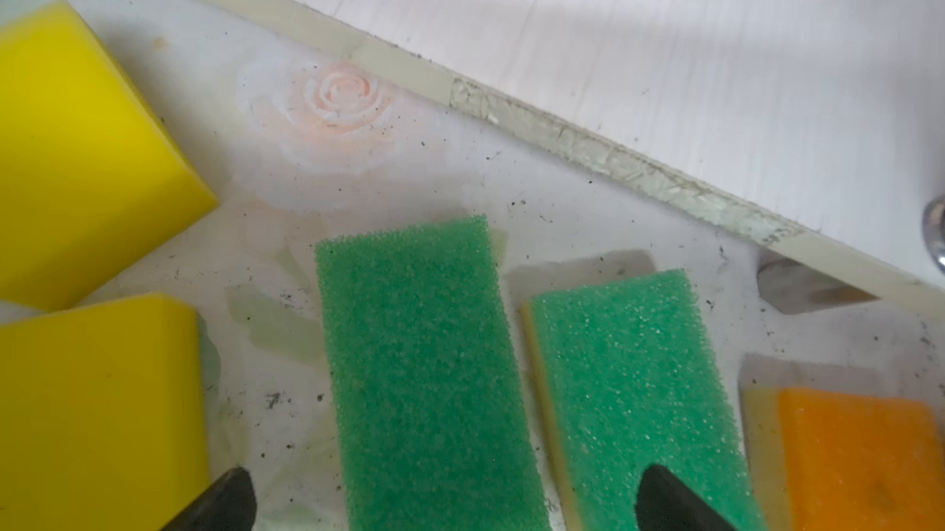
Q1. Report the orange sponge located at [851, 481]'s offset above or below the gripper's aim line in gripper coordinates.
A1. It's 4.7 cm down.

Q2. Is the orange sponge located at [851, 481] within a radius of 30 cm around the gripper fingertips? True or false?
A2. True.

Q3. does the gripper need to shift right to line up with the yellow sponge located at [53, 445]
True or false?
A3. False.

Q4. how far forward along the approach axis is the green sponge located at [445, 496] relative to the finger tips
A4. Around 2.4 cm to go.

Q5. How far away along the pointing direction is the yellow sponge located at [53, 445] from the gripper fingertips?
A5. Around 2.3 cm forward.

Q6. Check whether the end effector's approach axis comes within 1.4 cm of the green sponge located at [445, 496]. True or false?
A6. False.

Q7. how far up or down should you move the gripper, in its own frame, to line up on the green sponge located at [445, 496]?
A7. It's 3.4 cm down.

